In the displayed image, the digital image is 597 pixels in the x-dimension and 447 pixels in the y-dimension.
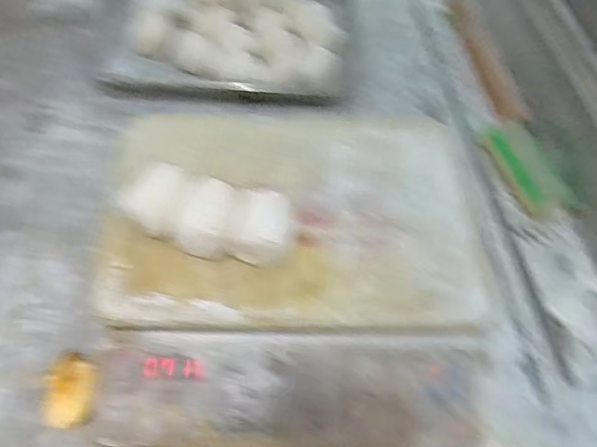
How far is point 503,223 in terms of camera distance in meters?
0.626

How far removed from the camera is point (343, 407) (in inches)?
17.61

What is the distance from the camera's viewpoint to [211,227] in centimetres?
43.4

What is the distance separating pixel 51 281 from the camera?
0.534 meters

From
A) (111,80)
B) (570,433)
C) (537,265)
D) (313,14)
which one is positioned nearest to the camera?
(570,433)

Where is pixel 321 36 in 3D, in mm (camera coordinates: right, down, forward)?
(32, -263, 748)

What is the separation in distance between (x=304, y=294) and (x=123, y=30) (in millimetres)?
510

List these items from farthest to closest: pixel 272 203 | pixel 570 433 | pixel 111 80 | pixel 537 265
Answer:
pixel 111 80, pixel 537 265, pixel 570 433, pixel 272 203

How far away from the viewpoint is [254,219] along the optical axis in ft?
1.426

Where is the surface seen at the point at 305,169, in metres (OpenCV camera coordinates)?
(0.007, -0.052, 0.511)

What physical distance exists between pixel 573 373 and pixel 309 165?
32.0cm

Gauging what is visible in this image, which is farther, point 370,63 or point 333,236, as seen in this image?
point 370,63

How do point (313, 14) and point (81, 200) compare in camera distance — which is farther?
point (313, 14)

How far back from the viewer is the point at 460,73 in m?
0.758

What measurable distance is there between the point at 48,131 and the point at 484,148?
54.4 cm

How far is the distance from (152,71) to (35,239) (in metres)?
0.274

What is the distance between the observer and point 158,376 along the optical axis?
432 mm

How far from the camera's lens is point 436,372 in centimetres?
44.8

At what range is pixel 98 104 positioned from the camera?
2.199ft

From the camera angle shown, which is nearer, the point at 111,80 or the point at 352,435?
the point at 352,435

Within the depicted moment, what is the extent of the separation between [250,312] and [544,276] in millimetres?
337

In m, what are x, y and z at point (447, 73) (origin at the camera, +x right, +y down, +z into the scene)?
(0.209, -0.212, 0.758)

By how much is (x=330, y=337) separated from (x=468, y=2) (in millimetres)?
640
